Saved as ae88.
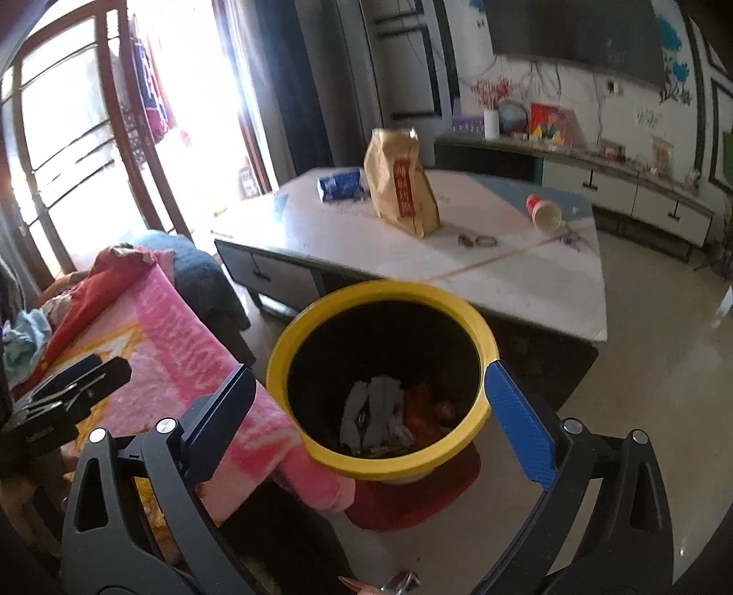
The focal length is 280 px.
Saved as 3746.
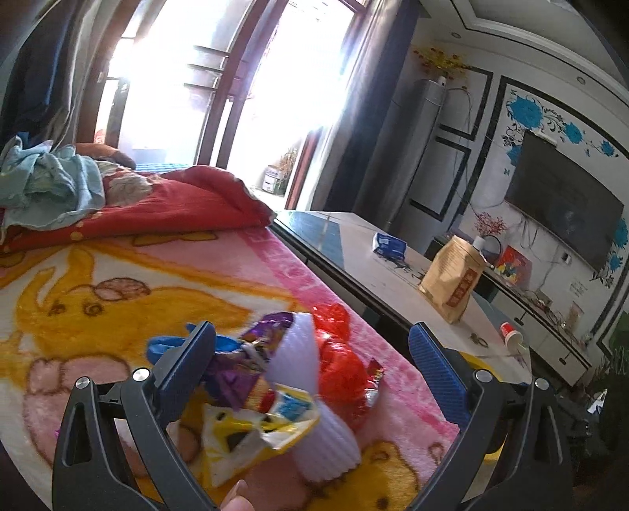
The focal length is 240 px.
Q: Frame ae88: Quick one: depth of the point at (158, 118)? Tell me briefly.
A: Depth: 1.35m.
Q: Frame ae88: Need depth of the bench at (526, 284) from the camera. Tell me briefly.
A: Estimated at 0.48m.
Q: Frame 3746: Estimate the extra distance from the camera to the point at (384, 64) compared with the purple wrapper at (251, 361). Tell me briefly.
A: The gap is 1.27m.
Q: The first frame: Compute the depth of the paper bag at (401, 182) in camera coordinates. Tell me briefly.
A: The depth is 0.59m.
